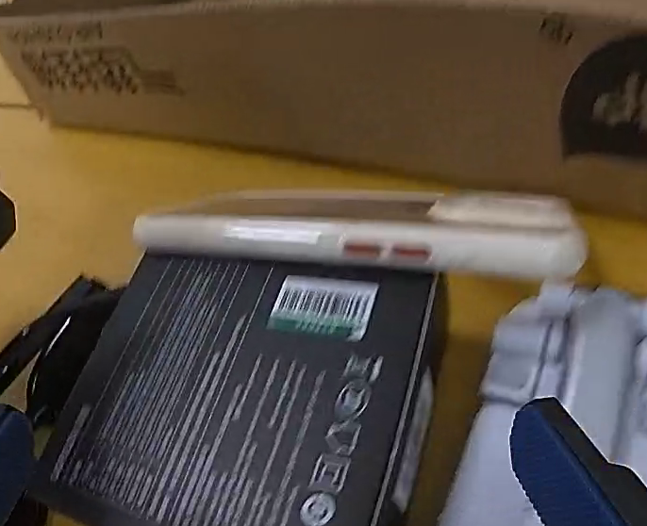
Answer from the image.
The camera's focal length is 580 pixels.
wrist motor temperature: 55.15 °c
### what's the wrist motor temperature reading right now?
55.15 °c

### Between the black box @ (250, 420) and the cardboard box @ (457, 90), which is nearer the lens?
black box

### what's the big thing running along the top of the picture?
a brown cardboard box

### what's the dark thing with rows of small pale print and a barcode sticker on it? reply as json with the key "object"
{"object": "black box"}

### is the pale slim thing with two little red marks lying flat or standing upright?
it's lying flat.

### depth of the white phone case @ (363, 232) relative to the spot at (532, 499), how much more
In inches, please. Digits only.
2.5

